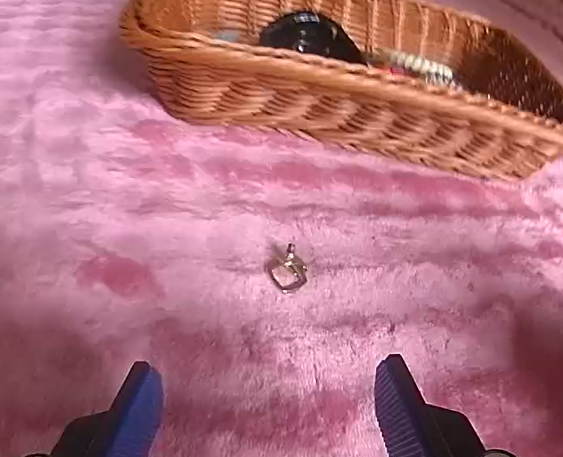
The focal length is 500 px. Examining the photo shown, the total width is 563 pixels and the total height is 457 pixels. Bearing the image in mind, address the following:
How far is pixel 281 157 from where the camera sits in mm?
263

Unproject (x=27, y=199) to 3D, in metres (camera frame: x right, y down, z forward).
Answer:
(-0.111, -0.014, 0.199)

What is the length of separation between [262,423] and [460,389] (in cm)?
7.9

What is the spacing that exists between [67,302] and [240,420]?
0.244 ft

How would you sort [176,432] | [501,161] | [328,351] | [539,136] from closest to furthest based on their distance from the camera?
[176,432] < [328,351] < [539,136] < [501,161]

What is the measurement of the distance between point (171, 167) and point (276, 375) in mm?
119

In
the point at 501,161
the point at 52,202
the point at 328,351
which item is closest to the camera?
the point at 328,351

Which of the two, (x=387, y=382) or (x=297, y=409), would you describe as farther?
(x=297, y=409)

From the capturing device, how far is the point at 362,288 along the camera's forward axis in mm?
204

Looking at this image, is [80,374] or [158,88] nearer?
[80,374]

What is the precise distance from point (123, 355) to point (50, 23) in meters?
0.304

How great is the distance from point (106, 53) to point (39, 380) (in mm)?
246

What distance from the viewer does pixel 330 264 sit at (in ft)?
0.694

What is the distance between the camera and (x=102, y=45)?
0.324m

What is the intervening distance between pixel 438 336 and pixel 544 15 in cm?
93.3

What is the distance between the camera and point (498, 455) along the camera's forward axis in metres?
0.076

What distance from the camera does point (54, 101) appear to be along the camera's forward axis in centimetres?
26.1

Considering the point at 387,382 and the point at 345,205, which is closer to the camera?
the point at 387,382

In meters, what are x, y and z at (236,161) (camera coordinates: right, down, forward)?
(-0.023, -0.034, 0.252)

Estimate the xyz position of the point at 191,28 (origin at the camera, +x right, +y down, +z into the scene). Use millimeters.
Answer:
(-68, -153, 355)

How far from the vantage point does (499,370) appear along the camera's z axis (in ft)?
0.609

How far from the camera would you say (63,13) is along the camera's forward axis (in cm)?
36.2

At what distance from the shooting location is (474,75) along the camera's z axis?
39.2 cm
